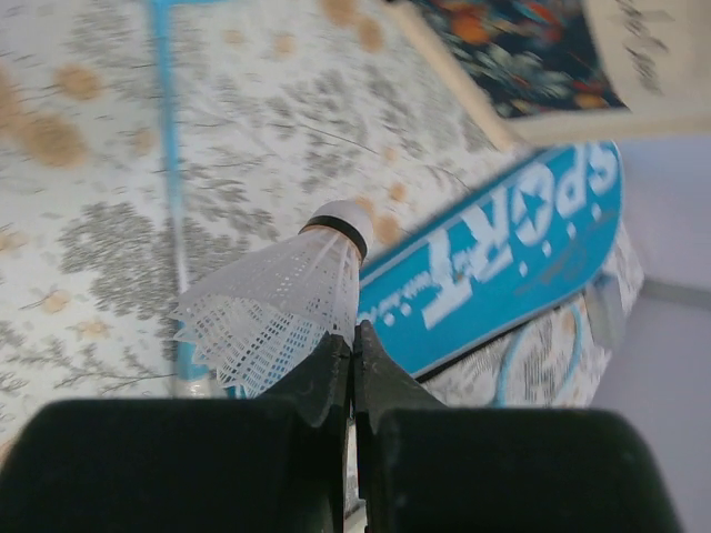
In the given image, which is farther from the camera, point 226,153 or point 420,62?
point 420,62

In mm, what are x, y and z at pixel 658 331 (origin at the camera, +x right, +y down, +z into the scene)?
(641, 130, 912)

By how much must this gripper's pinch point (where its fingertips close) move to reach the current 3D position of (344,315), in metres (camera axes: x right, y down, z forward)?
(-0.002, -0.005, -0.012)

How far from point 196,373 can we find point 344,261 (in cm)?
21.1

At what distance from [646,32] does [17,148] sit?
0.41 metres

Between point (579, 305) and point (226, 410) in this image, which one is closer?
point (226, 410)

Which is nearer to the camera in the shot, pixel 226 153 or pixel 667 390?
pixel 226 153

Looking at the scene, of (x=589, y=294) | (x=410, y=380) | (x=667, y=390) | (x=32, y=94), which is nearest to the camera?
(x=410, y=380)

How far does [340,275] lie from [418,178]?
32.4 cm

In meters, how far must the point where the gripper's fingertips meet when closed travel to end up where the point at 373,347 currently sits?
0.04

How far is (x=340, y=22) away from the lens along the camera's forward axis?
359 millimetres

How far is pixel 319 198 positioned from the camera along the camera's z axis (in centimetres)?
37.8

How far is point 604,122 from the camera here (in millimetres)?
405

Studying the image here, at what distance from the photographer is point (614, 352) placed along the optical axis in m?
0.94

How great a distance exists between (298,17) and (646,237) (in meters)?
0.79

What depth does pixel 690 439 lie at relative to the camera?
0.79 metres

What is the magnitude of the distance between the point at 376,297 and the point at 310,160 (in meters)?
0.14

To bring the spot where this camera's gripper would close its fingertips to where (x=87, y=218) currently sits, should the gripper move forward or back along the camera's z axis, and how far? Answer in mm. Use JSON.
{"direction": "forward", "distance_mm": 124}

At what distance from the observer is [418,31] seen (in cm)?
39.9

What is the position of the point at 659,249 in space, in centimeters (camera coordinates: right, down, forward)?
(59.4, -4.2, 84.2)

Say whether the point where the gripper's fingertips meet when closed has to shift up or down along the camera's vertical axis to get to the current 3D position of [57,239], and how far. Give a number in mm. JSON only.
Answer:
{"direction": "up", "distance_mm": 39}

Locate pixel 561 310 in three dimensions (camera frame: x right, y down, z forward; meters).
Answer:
(0.335, 0.065, 0.705)

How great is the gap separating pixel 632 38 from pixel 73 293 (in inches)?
16.52

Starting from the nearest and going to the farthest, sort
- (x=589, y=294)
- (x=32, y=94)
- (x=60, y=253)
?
(x=32, y=94), (x=60, y=253), (x=589, y=294)

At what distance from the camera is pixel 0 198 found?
24.6 cm

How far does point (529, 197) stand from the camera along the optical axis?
1.845 feet

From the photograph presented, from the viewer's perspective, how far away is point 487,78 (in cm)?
41.5
